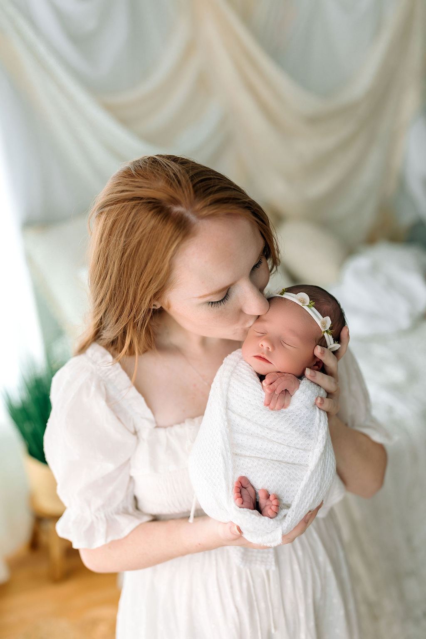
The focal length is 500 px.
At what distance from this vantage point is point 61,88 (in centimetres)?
196

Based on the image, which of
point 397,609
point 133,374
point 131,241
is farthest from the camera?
point 397,609

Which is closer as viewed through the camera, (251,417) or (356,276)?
(251,417)

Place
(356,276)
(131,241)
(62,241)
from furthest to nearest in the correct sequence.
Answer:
1. (356,276)
2. (62,241)
3. (131,241)

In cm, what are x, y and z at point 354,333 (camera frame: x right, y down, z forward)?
(66, 7, 233)

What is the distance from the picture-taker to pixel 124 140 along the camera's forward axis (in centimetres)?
211

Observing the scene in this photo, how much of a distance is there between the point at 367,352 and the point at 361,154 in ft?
4.61

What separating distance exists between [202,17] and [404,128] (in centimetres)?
144

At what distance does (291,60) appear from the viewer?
2.71 meters

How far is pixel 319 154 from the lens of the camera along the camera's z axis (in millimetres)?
2783

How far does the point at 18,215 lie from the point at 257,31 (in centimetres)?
150

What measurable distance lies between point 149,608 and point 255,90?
2300 millimetres

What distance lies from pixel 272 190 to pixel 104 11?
1.17 metres

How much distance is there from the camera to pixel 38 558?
89.0 inches

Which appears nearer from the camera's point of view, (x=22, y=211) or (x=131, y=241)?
(x=131, y=241)

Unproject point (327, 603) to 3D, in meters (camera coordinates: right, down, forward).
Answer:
(0.24, 0.60, 1.06)

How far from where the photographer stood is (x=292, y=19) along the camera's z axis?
259 cm

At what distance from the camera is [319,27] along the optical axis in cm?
270

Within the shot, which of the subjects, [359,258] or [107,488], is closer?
[107,488]

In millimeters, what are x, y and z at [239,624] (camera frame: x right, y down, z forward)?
(50, 587, 967)

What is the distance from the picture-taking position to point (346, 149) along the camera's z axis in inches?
115

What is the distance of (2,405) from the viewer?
2.13 metres

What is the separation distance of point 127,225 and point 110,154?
1.40 m
